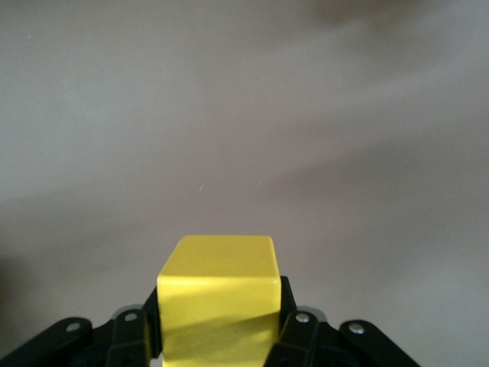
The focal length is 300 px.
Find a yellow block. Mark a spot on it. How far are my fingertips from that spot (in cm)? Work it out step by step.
Where the fingertips would meet: at (226, 292), depth: about 16.4 cm
Yellow block: at (218, 287), depth: about 11.7 cm
Ahead = object depth - fingertip depth = 11.7 - 16.4 = -4.7 cm
Right of the fingertips: about 0.0 cm
Down from the fingertips: about -1.9 cm
Distance = sqrt(ahead^2 + right^2 + down^2) = sqrt((-4.7)^2 + 0.0^2 + (-1.9)^2) = 5.1 cm
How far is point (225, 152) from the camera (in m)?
0.485
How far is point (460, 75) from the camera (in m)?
0.475
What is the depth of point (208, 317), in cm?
11.9
